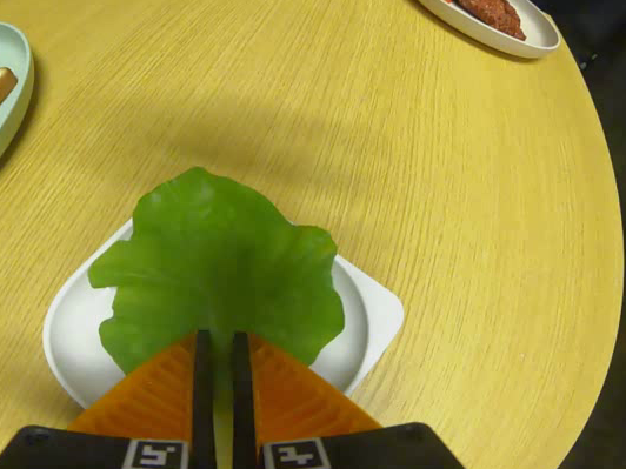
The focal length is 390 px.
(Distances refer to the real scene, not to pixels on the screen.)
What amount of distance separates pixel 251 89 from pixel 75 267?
0.584 feet

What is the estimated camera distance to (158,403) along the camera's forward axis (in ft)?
0.318

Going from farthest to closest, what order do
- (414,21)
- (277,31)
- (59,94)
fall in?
(414,21)
(277,31)
(59,94)

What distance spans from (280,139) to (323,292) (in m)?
0.122

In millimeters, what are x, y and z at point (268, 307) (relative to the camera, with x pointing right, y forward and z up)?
(-18, 162, -36)

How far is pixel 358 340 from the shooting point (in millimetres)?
183

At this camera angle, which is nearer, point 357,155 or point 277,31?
point 357,155

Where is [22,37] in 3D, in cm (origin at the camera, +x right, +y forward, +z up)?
(-21.3, 19.3, 17.0)

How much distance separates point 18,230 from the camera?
7.15 inches

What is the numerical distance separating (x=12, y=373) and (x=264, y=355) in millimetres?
148

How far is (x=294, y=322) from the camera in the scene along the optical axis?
0.162m

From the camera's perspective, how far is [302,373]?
0.411ft

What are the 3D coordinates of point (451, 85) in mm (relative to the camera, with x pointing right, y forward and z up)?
(124, 291, 138)

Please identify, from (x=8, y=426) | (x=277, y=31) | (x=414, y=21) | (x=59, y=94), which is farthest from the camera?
(x=414, y=21)

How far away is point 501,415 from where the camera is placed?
0.642ft

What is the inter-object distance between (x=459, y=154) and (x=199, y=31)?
23.4 cm

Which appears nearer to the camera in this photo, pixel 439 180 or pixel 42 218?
pixel 42 218

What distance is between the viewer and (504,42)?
0.305 m

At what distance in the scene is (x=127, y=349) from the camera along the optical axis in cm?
14.4

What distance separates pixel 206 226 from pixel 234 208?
0.62 inches

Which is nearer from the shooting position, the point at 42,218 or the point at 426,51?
the point at 42,218

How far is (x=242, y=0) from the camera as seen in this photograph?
0.290m

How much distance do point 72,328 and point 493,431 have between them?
24.9cm
